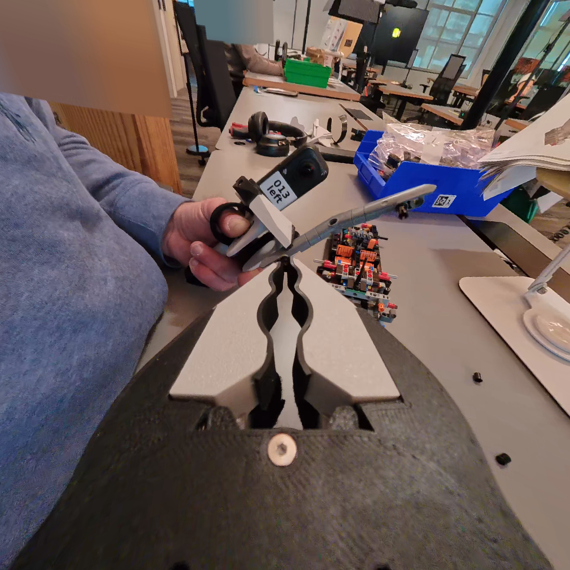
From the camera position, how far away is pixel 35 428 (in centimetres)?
13.2

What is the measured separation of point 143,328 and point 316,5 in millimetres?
6658

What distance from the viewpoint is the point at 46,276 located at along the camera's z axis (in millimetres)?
150

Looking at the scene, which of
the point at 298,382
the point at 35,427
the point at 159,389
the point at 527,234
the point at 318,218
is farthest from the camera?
the point at 527,234

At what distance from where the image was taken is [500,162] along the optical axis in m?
0.34

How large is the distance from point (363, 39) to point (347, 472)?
7045mm

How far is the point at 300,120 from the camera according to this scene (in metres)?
1.03

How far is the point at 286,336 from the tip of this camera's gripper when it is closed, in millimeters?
144

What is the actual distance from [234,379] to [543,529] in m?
0.29

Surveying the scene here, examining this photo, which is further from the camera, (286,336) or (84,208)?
(286,336)

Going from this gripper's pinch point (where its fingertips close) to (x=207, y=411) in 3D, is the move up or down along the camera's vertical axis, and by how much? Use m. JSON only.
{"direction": "down", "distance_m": 0.047}

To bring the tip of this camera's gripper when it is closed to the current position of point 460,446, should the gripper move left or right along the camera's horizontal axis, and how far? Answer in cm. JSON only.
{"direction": "right", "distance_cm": 3.9}

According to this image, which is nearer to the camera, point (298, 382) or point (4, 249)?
point (4, 249)

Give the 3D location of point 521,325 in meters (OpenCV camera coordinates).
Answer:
(0.322, 0.056, 0.326)

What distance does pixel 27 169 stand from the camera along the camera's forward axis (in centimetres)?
15.6

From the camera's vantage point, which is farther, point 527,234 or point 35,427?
point 527,234

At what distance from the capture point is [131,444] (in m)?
0.05

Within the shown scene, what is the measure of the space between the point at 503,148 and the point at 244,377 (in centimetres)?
50.4

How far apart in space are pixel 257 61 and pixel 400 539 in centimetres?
227.6

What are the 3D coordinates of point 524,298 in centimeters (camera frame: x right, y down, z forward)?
(36.7, 2.1, 36.6)

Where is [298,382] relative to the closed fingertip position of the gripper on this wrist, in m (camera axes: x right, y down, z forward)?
(0.013, 0.112, 0.086)

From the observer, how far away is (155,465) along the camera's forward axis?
0.05 meters

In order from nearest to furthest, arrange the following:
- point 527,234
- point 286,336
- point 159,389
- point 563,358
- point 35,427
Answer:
point 159,389 → point 35,427 → point 286,336 → point 563,358 → point 527,234

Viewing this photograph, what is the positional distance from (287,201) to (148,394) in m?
0.27

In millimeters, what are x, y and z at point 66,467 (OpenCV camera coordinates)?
(-137, 114, 150)

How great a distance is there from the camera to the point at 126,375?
20.6 cm

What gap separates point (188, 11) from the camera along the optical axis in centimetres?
152.4
